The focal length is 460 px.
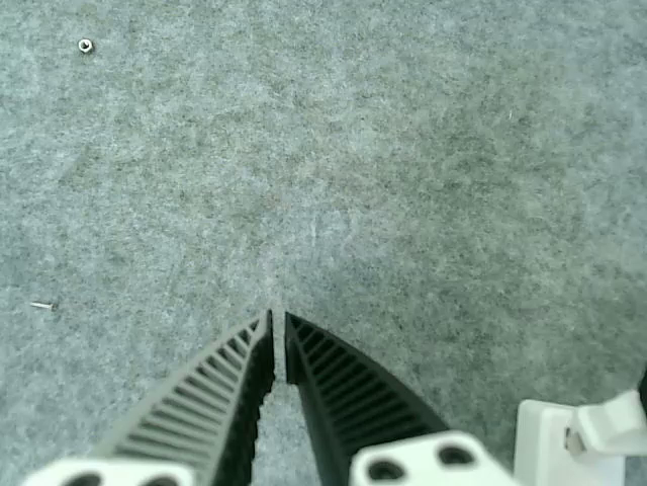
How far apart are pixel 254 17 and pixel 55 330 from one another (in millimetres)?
138

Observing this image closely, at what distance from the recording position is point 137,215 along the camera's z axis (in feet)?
0.557

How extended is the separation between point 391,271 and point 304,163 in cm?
5.3

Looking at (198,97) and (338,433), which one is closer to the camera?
(338,433)

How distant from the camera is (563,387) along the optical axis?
176 millimetres

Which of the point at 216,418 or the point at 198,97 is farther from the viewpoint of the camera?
the point at 198,97

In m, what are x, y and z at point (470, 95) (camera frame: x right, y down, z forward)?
(0.062, -0.056, 0.180)

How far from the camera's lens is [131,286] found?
16.8cm

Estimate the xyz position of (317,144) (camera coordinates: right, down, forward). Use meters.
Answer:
(0.002, -0.037, 0.175)

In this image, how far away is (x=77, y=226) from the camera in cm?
16.8

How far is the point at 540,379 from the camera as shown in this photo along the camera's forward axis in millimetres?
176

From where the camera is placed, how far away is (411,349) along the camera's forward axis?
17.4cm

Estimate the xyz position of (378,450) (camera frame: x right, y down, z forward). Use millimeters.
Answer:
(10, 33, 72)

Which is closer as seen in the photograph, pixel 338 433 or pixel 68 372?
pixel 338 433

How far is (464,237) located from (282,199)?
0.071 metres

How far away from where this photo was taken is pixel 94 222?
0.169 metres

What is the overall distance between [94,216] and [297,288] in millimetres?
79

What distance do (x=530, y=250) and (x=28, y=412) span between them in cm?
19.5

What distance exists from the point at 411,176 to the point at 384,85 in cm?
3.7

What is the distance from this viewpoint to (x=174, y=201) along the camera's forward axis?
6.72 inches

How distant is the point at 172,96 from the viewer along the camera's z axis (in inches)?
6.84
